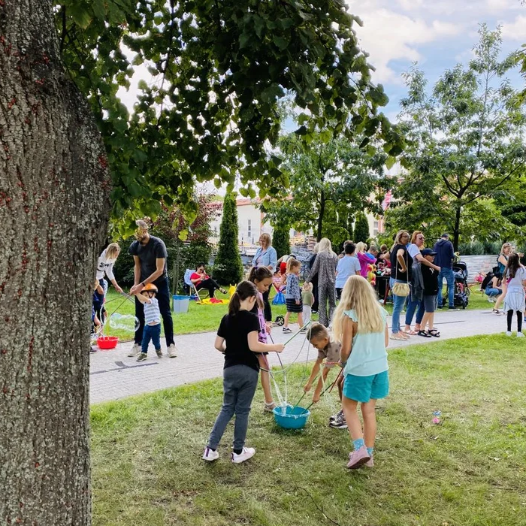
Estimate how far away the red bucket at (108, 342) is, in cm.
830.5
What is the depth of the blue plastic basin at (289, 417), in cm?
494.5
